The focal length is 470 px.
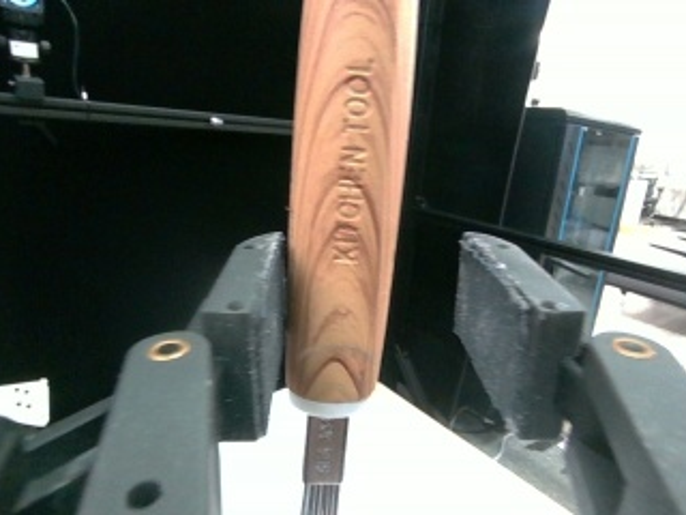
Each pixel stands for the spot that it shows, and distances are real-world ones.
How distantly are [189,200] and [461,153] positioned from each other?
2.605 ft

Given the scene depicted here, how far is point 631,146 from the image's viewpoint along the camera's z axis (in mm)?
1677

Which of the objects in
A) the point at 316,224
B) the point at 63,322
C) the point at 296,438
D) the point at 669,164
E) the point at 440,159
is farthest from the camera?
the point at 669,164

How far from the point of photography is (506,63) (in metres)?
1.260

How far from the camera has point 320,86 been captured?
9.0 centimetres

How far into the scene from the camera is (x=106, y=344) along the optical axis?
112.1cm

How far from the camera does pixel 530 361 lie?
0.245 feet

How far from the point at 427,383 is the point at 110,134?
1.247 meters

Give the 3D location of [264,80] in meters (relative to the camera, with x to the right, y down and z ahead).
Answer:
(-0.200, -0.454, 1.194)

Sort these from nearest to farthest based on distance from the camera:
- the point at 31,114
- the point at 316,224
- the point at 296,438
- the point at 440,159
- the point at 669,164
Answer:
the point at 316,224, the point at 296,438, the point at 31,114, the point at 440,159, the point at 669,164

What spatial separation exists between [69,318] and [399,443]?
85.6cm

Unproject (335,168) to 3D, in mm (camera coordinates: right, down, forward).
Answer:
(-1, -18, 92)

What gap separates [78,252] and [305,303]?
1.108 meters

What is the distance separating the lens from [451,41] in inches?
53.22

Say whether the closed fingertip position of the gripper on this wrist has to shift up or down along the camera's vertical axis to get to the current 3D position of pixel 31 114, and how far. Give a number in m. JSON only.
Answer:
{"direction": "up", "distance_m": 0.277}

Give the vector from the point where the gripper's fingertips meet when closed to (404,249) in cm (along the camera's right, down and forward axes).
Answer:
(19.1, -3.1, 142.2)

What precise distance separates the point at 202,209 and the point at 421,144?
695 mm

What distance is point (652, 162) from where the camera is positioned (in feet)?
13.459

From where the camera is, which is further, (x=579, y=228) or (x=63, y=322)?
(x=579, y=228)

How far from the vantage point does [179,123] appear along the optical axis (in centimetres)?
103.5

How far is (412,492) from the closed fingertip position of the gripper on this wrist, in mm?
454

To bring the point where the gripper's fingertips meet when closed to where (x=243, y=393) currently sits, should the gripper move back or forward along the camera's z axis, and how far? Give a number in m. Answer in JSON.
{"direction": "back", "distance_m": 0.038}

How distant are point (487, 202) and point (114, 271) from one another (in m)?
1.018

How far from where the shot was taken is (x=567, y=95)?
14.293 feet

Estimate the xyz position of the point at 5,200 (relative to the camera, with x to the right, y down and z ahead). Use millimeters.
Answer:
(-686, -115, 945)

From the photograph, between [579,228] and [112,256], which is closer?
[112,256]
